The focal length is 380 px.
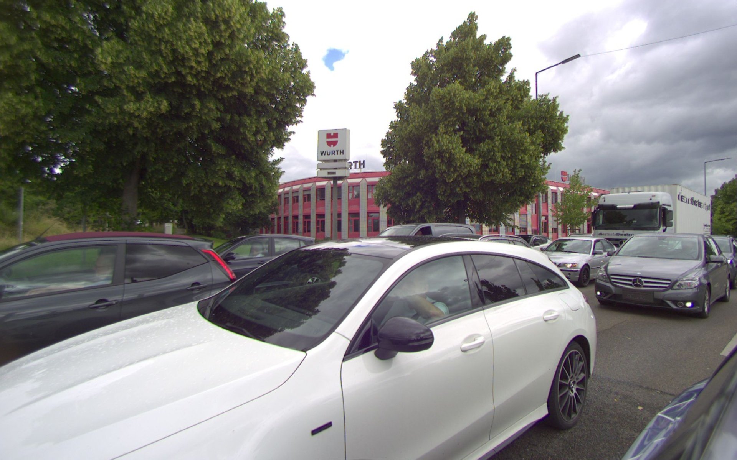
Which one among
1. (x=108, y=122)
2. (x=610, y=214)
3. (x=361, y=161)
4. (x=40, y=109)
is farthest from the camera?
(x=361, y=161)

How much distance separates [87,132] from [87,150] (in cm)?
100

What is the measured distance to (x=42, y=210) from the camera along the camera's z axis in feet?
104

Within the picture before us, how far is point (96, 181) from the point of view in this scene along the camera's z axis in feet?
38.8

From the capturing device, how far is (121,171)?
10.8m

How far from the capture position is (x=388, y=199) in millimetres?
20147

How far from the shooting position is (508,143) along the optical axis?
16267 mm

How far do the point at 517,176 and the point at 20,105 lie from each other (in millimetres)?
17199

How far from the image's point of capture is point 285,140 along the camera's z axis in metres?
12.0

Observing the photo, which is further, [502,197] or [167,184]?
[502,197]

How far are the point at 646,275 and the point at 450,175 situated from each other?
901 cm

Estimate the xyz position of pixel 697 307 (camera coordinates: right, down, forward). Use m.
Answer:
(5.85, 1.38, 6.68)

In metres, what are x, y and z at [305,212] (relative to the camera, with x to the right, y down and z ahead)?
(-6.58, -1.44, 43.42)

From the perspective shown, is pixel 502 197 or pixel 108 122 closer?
pixel 108 122

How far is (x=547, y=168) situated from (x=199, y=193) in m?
17.5

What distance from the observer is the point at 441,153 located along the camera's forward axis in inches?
618

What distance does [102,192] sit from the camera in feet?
39.6

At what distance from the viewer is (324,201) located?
41824 mm

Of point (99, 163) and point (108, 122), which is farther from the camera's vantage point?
point (99, 163)

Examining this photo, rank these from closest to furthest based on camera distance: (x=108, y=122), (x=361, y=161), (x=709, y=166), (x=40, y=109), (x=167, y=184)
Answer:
1. (x=40, y=109)
2. (x=108, y=122)
3. (x=167, y=184)
4. (x=361, y=161)
5. (x=709, y=166)

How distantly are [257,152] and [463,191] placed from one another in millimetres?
9701

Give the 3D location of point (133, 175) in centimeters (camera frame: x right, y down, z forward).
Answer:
(-686, -143, 1134)

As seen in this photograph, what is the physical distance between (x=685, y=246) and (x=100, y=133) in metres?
14.4
